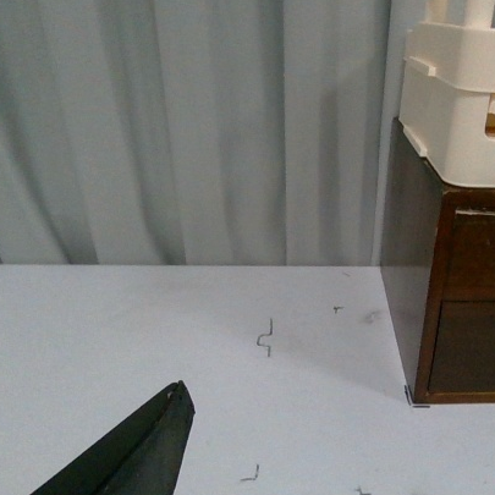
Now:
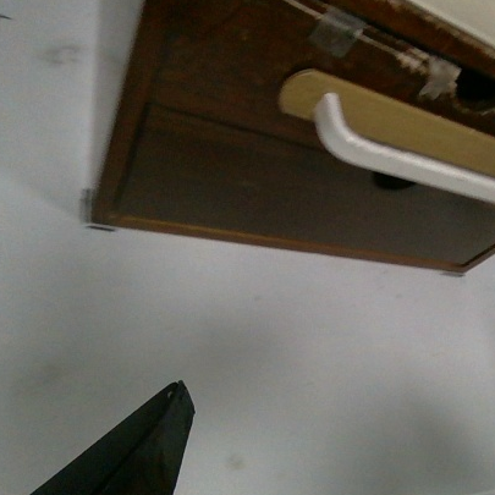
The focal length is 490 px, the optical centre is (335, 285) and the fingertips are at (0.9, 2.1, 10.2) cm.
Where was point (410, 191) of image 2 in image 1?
out of view
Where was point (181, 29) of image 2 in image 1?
[454, 251]
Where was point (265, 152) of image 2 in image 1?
out of view
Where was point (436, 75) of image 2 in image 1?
out of view
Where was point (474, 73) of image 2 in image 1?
out of view
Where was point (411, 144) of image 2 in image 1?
out of view
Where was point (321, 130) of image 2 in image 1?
out of view
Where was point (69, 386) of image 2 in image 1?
out of view
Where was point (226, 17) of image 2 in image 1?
[476, 236]
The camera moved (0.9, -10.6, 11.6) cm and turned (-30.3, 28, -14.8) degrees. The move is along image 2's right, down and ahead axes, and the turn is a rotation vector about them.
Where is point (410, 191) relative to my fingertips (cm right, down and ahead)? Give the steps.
Same point in image 1: out of view, so can't triangulate
Depth ~ 33.5 cm
Right of the camera = (x - centre x) * depth / focal length = (410 - 335) * 33.5 / 490 = 5.1 cm
Down from the camera = (y - centre y) * depth / focal length = (191 - 285) * 33.5 / 490 = -6.4 cm
From the fingertips = (right, down, depth) - fingertips = (5.1, -6.4, 33.5) - (0.9, 2.1, 10.2) = (4.2, -8.5, 23.3) cm
Is that point where the fingertips would close? no
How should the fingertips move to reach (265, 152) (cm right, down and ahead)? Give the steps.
Same point in image 1: out of view, so can't triangulate
Depth ~ 27.2 cm
Right of the camera = (x - centre x) * depth / focal length = (265 - 335) * 27.2 / 490 = -3.9 cm
Down from the camera = (y - centre y) * depth / focal length = (152 - 285) * 27.2 / 490 = -7.4 cm
From the fingertips = (right, down, depth) - fingertips = (-3.9, -7.4, 27.2) - (0.9, 2.1, 10.2) = (-4.8, -9.5, 17.0) cm
Is that point where the fingertips would close? no
